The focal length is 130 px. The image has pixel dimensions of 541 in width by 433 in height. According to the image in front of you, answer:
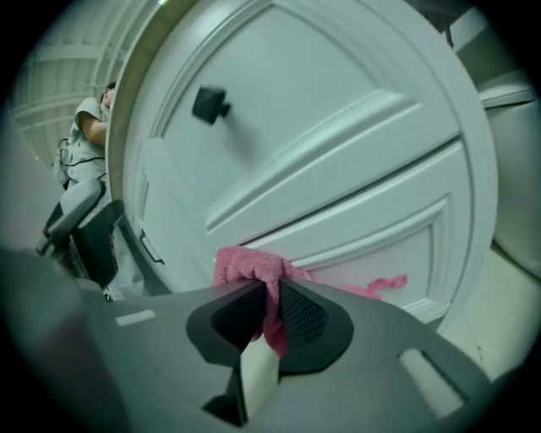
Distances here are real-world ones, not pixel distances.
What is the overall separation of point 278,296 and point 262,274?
26mm

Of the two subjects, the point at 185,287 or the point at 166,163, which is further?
the point at 185,287

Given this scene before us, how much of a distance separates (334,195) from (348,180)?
0.046 feet

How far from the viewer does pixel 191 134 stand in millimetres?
102

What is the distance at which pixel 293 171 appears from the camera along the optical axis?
0.277 ft

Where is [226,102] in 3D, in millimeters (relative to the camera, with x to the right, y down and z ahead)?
(-38, -93, 83)

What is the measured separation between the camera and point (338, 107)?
0.062 meters

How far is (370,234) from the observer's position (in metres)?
0.082

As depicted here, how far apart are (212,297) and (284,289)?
5.6cm

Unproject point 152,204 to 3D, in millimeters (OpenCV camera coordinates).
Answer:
(-220, -19, 185)

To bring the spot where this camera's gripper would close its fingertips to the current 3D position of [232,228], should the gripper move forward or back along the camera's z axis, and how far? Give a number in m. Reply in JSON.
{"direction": "forward", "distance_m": 0.022}

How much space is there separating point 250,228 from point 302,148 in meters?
0.082

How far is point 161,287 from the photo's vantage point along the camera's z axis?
51.6 cm

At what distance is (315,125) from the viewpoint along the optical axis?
7.2 cm

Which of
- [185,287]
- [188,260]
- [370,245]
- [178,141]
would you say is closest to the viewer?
[370,245]

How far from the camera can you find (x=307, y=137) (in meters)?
0.076

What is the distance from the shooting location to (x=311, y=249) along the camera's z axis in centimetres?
10.4

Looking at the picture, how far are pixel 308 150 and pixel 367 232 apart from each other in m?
0.072

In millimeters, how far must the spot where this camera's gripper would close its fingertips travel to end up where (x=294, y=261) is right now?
31

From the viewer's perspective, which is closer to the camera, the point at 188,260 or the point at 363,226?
the point at 363,226

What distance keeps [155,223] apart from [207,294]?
25.0cm

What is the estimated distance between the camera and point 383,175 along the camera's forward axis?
6.5 centimetres

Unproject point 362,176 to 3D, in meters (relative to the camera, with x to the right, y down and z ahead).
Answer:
(0.058, -0.025, 0.071)

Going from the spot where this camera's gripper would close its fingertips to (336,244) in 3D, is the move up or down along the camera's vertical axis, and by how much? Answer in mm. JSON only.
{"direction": "up", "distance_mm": 28}

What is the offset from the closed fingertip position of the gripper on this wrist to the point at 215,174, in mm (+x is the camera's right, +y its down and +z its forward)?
(-46, -91, 7)

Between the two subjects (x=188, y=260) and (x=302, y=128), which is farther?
(x=188, y=260)

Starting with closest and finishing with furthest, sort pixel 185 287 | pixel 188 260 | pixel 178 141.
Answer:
pixel 178 141 < pixel 188 260 < pixel 185 287
